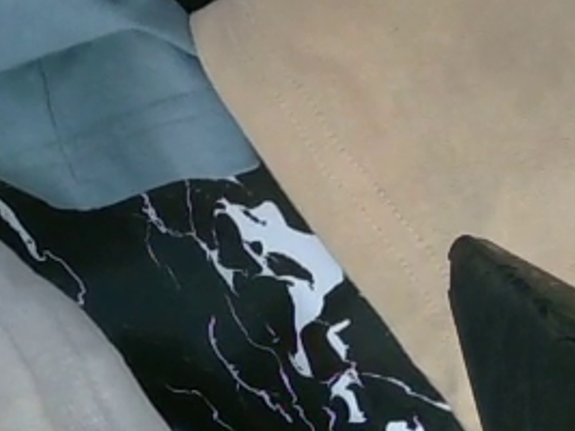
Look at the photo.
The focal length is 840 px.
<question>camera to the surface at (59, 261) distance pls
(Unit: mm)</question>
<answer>279</answer>
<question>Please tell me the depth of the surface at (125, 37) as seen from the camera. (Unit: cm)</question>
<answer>21.2</answer>
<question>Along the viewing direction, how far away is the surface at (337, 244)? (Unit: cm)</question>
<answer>21.7</answer>
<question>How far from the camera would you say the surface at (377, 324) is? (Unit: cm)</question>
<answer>23.1</answer>
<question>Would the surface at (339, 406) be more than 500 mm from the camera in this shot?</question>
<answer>nope</answer>
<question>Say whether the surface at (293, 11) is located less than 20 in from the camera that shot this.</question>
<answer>yep</answer>
